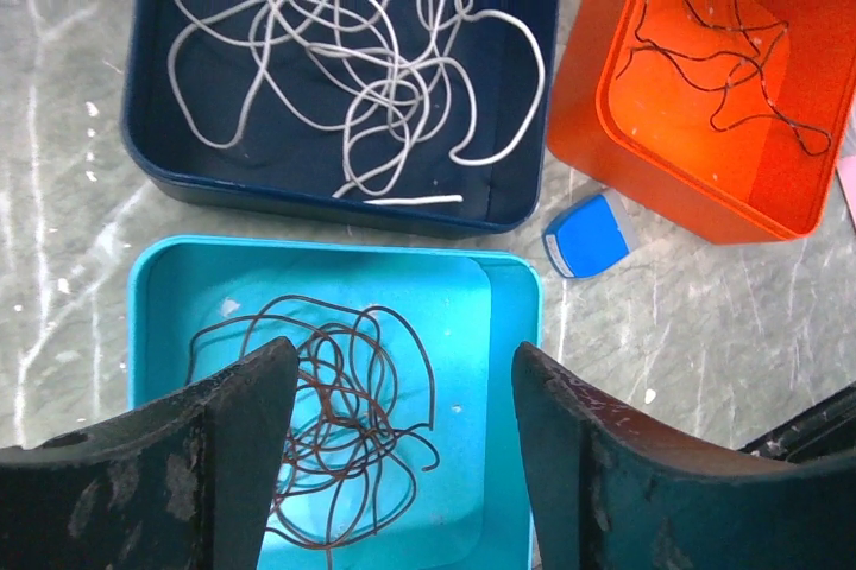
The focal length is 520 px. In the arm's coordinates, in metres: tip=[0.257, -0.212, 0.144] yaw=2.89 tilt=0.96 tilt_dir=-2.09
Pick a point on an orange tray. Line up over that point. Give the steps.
Orange tray: pixel (704, 184)
Spot straight below the gripper: (322, 324)
Offset right in the image ~ 0.206 m
Offset up in the image ~ 0.083 m
Image right, in the arm's axes = (cos(yaw), sin(yaw)) = (cos(2.89), sin(2.89)) = (-0.969, 0.249)
Image up, in the arm's axes = (-sin(yaw), cos(yaw)) = (-0.249, -0.969)
Move = offset right * image right + offset up * image up = 0.206 * (-0.969, 0.249) + 0.083 * (-0.249, -0.969) = (-0.220, -0.029) m
Target = tip + move = (0.257, -0.212) + (-0.220, -0.029) = (0.037, -0.241) m
Distance to move = sqrt((-0.220)**2 + (-0.029)**2) = 0.222 m
Already lined up (within 0.02 m)? 0.222 >= 0.02, so no
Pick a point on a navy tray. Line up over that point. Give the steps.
Navy tray: pixel (276, 175)
Spot straight below the gripper: (322, 324)
Offset right in the image ~ -0.026 m
Offset up in the image ~ 0.077 m
Image right, in the arm's axes = (cos(yaw), sin(yaw)) = (cos(2.89), sin(2.89)) = (-0.969, 0.249)
Image up, in the arm's axes = (-sin(yaw), cos(yaw)) = (-0.249, -0.969)
Move = offset right * image right + offset up * image up = -0.026 * (-0.969, 0.249) + 0.077 * (-0.249, -0.969) = (0.006, -0.081) m
Target = tip + move = (0.257, -0.212) + (0.006, -0.081) = (0.263, -0.293) m
Distance to move = sqrt(0.006**2 + (-0.081)**2) = 0.081 m
Already lined up (within 0.02 m)? 0.081 >= 0.02, so no
